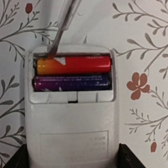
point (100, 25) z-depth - 107 millimeters
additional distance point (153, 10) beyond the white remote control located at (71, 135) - 29 millimeters
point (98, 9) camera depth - 107 millimeters
